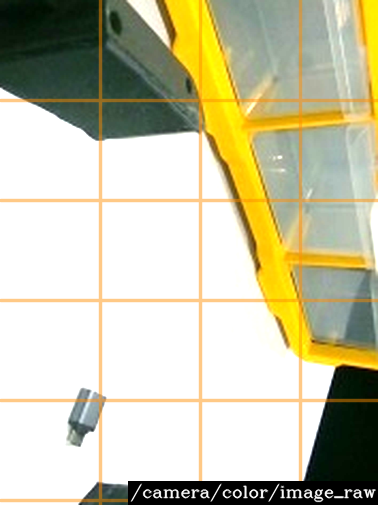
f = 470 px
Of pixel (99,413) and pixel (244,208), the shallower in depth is pixel (99,413).
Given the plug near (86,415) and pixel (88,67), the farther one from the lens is the plug near (86,415).
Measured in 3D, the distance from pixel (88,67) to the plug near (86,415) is 0.187 m.
